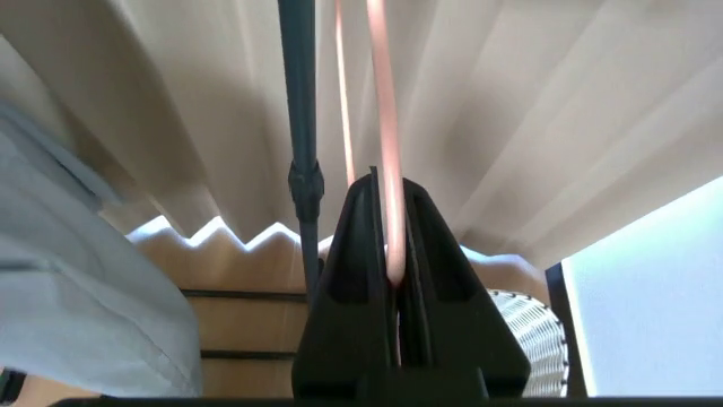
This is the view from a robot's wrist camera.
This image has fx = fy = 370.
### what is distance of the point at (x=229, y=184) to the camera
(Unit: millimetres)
Roughly 789 mm.

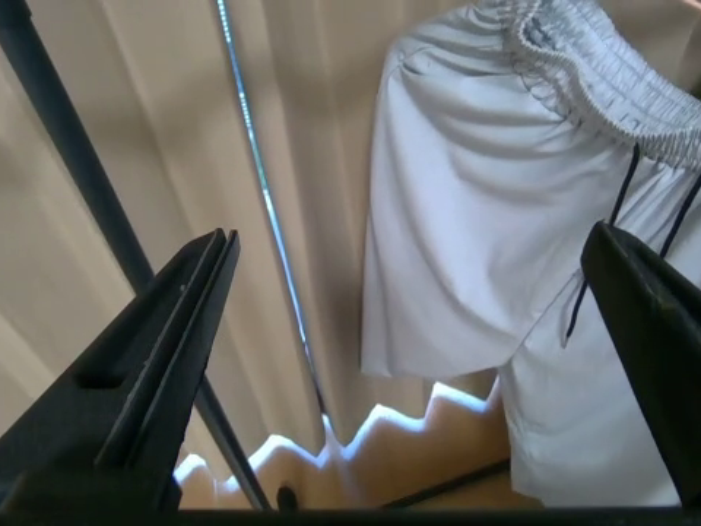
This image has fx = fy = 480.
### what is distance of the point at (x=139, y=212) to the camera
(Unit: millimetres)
Roughly 602 mm.

